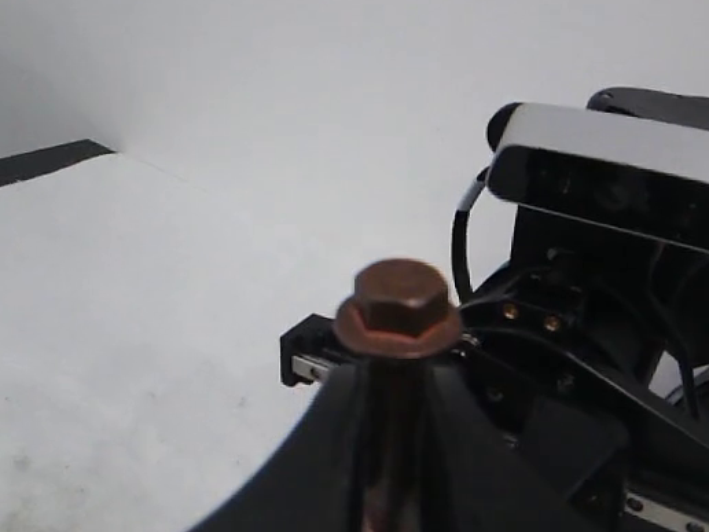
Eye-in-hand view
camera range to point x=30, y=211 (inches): 27
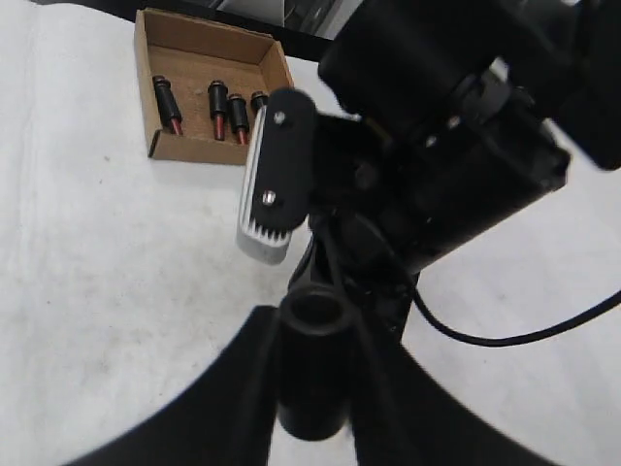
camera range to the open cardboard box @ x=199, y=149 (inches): 17
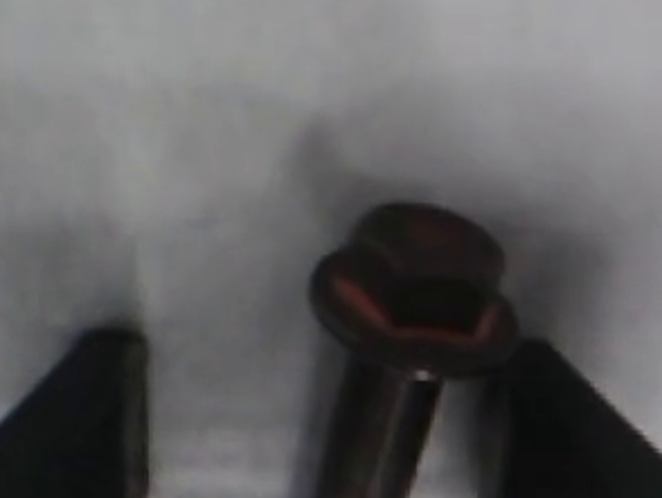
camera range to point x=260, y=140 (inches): 4
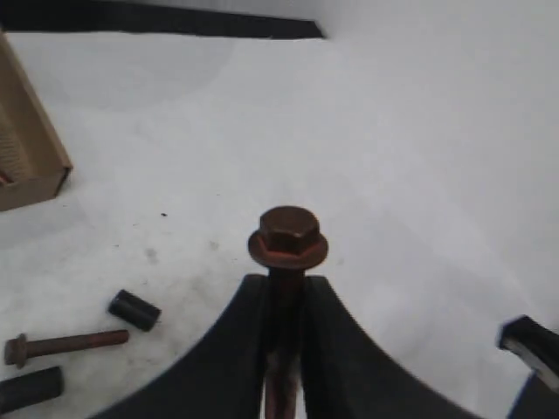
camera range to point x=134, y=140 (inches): 16
